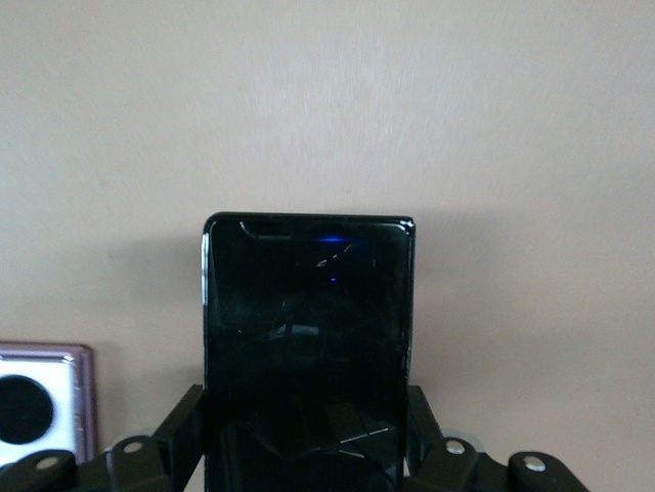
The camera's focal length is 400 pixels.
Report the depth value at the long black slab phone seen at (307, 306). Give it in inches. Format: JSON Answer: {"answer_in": 5.1}
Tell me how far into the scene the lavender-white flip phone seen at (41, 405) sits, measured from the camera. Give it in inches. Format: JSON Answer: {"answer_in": 6.6}
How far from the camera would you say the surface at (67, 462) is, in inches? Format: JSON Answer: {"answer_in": 4.1}
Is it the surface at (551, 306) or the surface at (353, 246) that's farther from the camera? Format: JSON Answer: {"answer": "surface at (551, 306)"}
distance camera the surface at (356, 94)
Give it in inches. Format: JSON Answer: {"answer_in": 6.4}
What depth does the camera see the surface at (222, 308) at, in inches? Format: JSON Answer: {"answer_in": 5.1}
